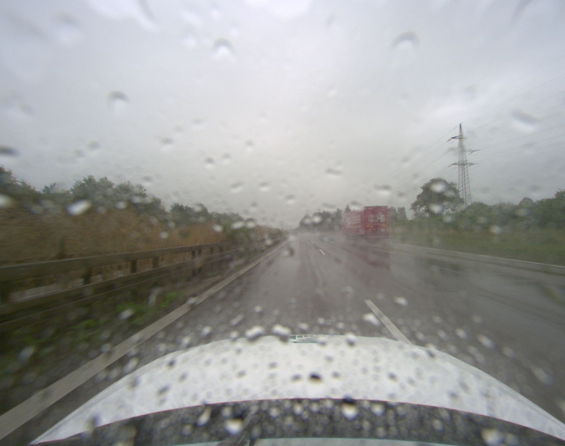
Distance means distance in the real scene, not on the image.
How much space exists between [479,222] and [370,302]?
29.9 m

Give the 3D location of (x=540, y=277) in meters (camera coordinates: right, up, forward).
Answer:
(7.52, -1.58, 7.60)

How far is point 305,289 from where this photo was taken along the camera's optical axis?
7241 mm

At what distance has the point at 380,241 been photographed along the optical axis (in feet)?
91.3

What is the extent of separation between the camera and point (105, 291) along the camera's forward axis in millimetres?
5009

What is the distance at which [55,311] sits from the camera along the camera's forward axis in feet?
12.9

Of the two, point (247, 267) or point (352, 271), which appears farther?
point (352, 271)

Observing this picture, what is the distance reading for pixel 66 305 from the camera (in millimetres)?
4066

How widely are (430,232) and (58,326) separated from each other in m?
38.5

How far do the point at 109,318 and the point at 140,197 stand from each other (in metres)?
54.8

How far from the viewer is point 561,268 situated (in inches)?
371

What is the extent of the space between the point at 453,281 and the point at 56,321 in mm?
8945

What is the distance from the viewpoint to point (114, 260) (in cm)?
670

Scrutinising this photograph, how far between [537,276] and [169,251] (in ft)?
35.8

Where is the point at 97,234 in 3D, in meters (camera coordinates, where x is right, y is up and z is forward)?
(-3.97, -0.26, 6.28)

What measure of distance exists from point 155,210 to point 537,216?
64028 mm

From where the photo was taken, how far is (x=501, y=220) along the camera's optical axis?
25.1 metres

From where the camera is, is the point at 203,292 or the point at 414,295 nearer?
the point at 414,295

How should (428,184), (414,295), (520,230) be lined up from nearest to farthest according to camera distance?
1. (414,295)
2. (520,230)
3. (428,184)

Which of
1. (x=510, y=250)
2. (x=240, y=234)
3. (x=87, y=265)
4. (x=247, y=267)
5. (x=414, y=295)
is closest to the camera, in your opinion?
(x=87, y=265)

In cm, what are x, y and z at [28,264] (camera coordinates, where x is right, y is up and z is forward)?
(-329, -54, 383)

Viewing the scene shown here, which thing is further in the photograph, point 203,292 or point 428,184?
point 428,184

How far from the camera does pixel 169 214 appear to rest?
7279 cm
